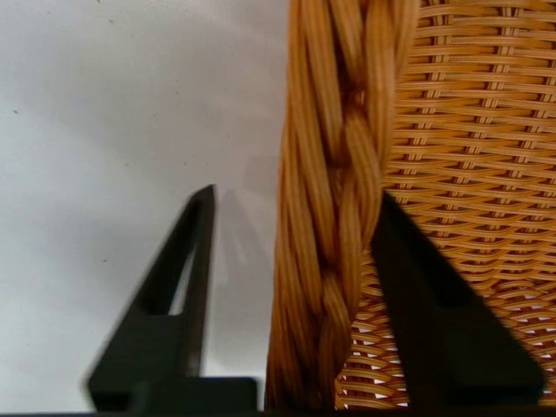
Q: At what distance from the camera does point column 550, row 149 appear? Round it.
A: 0.18m
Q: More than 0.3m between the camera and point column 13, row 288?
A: no
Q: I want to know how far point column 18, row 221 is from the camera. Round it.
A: 0.14m
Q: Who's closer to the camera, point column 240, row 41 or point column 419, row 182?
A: point column 240, row 41
